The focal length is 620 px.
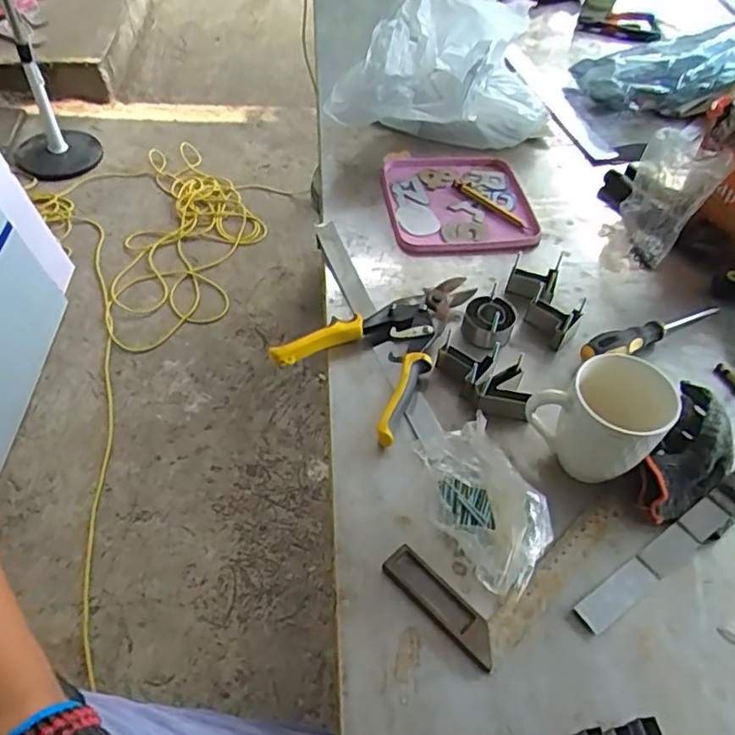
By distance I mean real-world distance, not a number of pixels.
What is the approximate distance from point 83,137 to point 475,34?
5.276 feet

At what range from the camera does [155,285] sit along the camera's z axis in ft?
5.83

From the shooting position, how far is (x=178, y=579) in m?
1.24

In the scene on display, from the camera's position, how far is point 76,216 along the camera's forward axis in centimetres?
193.3

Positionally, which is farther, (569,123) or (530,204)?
(569,123)

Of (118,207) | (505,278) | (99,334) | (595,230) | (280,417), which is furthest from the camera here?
(118,207)

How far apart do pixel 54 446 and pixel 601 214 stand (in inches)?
50.08

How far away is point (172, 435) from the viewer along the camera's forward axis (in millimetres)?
1446

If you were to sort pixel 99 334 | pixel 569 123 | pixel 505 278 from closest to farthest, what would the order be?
pixel 505 278 → pixel 569 123 → pixel 99 334

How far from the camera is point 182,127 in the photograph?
86.27 inches

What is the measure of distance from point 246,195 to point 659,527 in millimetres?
1839

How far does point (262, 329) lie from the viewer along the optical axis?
172.1cm

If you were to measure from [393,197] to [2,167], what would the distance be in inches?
46.80

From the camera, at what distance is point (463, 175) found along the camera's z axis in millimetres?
868

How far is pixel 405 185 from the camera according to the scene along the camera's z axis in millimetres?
835

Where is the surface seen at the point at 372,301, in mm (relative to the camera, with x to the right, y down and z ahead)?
(5, -74, 696)

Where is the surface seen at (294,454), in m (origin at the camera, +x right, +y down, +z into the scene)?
(-0.171, 0.202, 1.435)

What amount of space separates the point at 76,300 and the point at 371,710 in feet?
5.10

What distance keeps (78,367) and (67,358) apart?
0.157 feet

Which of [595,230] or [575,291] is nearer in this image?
[575,291]

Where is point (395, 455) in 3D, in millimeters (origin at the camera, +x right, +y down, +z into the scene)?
(27, 83, 579)

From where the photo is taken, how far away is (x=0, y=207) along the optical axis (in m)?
1.45

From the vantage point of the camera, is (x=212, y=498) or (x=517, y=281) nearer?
(x=517, y=281)
